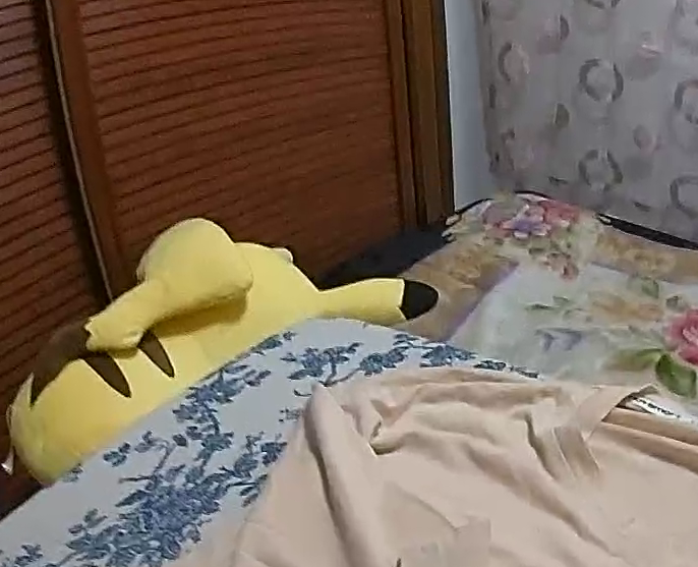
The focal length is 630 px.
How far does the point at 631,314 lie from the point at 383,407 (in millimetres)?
803

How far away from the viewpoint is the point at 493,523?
220 millimetres

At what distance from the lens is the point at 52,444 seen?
548 mm

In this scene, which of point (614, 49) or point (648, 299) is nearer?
point (648, 299)

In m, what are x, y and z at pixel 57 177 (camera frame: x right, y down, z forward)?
(-0.410, -0.170, 0.838)

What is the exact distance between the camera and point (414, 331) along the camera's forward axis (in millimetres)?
922

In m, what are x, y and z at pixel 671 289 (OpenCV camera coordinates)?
(0.580, -0.013, 1.067)

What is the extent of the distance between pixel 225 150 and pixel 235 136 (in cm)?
3.0

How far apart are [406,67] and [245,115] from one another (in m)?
0.43

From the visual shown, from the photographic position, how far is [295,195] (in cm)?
118.7

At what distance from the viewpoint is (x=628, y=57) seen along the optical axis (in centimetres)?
183.8

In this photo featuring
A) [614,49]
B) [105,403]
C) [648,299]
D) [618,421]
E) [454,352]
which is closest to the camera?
[618,421]

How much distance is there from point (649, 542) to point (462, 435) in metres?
0.10

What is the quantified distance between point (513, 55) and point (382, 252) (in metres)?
1.25

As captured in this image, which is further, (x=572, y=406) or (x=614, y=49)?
(x=614, y=49)

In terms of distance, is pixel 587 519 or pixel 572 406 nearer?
pixel 587 519

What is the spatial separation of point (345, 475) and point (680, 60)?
6.402ft

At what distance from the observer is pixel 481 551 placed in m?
0.21

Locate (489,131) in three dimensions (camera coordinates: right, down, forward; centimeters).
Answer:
(49.5, -57.3, 227.6)

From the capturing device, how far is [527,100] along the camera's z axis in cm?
213.6

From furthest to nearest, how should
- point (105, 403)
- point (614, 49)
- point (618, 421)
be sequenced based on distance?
point (614, 49) > point (105, 403) > point (618, 421)

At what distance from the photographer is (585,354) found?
0.85 metres

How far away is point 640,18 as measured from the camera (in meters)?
1.77
